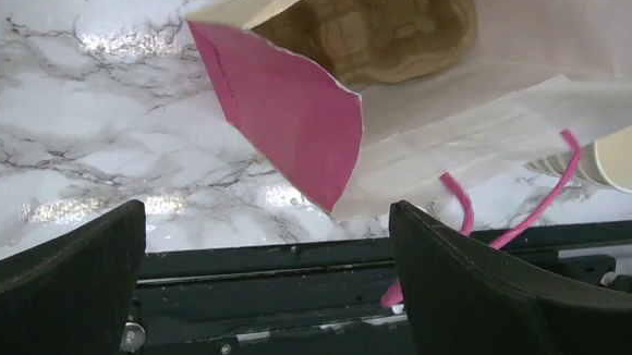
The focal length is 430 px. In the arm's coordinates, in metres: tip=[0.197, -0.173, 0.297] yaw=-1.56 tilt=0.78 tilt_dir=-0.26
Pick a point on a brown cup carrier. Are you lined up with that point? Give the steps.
Brown cup carrier: at (388, 21)
Spot straight below the gripper: (207, 140)
Error right in the picture ≈ 0.160 m
Error up in the picture ≈ 0.110 m
Picture right, in the arm's axes = (cos(yaw), sin(yaw)) = (cos(-1.56), sin(-1.56)) = (0.011, -1.000)
Picture up, in the arm's axes = (-sin(yaw), cos(yaw)) = (1.000, 0.011)
Move = error right × picture right + error up × picture up = 0.160 × (0.011, -1.000) + 0.110 × (1.000, 0.011) = (0.112, -0.159) m
Target = tip + move = (0.197, -0.173) + (0.112, -0.159) = (0.309, -0.332) m
Distance to move = √(0.112² + (-0.159)²) = 0.194 m
Lined up (within 0.02 m)? 0.194 ≥ 0.02, so no
